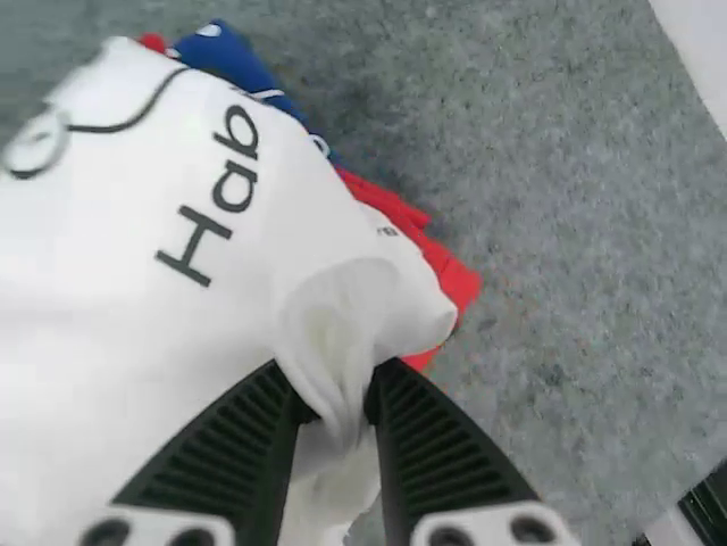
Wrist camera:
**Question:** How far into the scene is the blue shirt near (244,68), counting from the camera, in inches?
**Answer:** 10.0 inches.

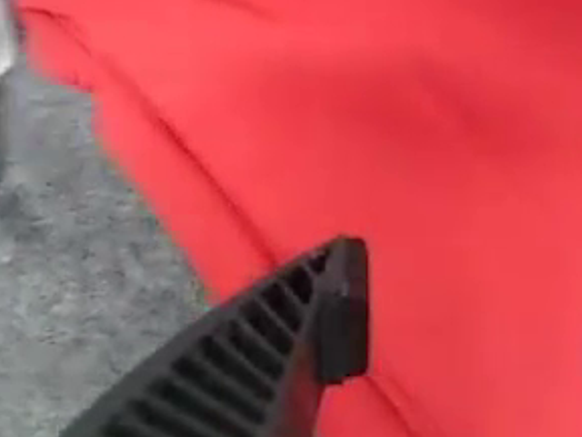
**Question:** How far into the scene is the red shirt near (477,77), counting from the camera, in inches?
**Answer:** 7.2 inches.

